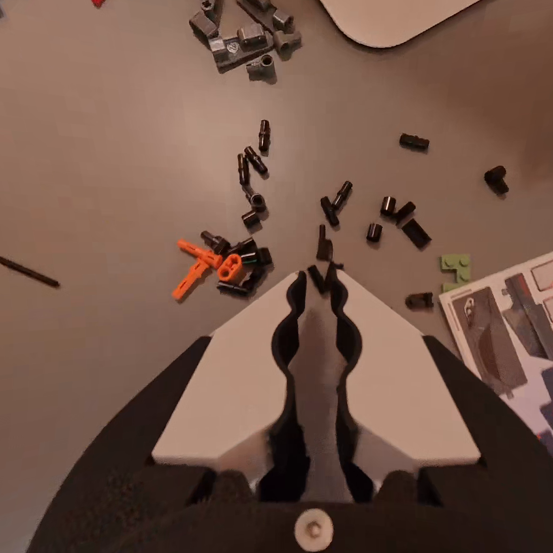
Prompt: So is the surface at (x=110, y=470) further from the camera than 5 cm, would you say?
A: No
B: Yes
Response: B

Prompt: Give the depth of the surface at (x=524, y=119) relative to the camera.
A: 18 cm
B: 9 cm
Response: A

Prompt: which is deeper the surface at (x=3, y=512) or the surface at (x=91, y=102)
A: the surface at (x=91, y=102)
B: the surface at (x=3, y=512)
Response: A

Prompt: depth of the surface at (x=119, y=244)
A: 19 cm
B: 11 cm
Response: A

